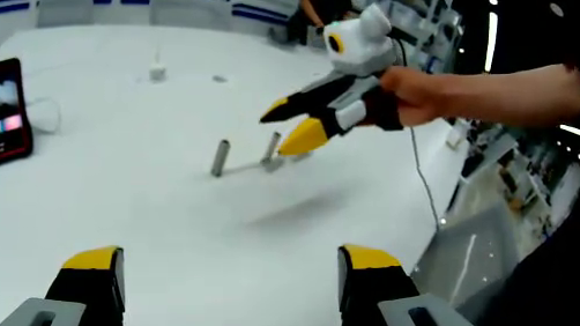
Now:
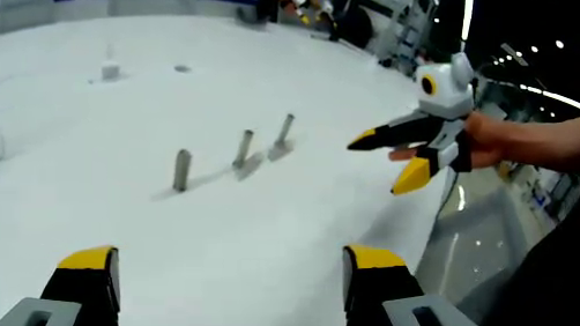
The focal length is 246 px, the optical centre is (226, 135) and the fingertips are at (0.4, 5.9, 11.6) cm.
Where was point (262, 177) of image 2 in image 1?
[290, 173]
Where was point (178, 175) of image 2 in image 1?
[217, 162]
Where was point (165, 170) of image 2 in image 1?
[204, 158]
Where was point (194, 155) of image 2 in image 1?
[231, 147]
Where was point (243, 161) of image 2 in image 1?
[270, 159]
